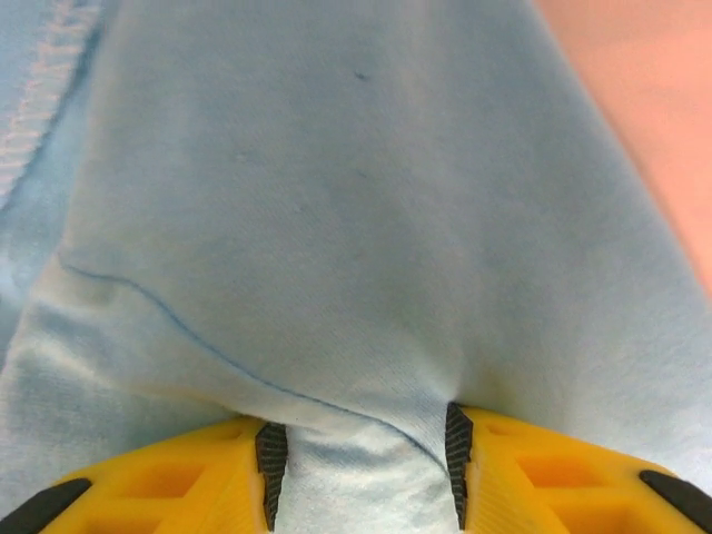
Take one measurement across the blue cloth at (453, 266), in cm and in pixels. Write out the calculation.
Real size ≈ 13.0 cm
Endpoints: (42, 266), (688, 266)
Size in the image = 688 - 42 = 646 px
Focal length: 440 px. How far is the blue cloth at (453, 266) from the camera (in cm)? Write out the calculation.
Distance from the camera = focal length * real size / size in the image = 440 * 13.0 / 646 = 8.9 cm
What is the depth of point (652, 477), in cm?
6.1
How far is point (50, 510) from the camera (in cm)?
5.7
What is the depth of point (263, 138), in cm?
8.1
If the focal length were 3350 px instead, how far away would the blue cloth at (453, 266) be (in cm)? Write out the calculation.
Distance from the camera = focal length * real size / size in the image = 3350 * 13.0 / 646 = 67.4 cm
